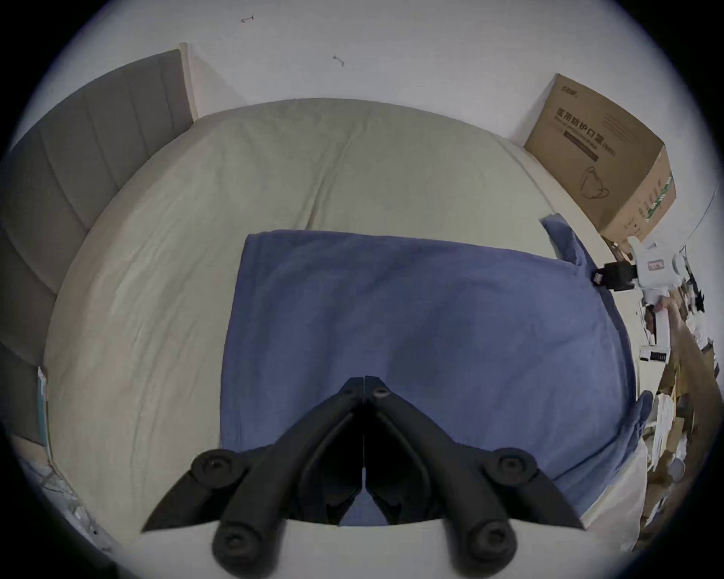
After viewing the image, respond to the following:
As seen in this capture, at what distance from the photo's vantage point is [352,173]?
0.924 ft

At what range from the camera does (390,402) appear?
0.080 metres

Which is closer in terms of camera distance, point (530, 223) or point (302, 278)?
point (302, 278)

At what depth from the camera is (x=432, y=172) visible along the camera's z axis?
1.035 feet

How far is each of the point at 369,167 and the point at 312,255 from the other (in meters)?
0.193

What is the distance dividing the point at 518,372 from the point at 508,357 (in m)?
0.019

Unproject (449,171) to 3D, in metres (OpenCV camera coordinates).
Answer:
(0.158, -0.215, 0.330)

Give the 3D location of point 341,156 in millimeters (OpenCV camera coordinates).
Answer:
(-34, -221, 307)

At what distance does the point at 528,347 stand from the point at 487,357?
0.204 feet

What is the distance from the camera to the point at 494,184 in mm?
344

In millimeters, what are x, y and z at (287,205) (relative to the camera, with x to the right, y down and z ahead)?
(-88, -101, 232)

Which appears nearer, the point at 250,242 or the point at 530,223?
the point at 250,242

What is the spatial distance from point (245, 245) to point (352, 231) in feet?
0.370

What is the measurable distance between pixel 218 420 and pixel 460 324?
21.7 centimetres

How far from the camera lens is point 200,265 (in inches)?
7.04

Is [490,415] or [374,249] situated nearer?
[490,415]

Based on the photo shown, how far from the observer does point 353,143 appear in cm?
34.2

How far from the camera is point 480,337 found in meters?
0.176

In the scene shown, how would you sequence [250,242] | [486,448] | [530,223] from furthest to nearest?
[530,223]
[250,242]
[486,448]

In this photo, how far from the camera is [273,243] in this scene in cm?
20.1

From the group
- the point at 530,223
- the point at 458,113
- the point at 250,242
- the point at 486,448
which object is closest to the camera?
the point at 486,448

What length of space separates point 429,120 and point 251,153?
1.866 feet

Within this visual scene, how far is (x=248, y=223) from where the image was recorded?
8.35 inches
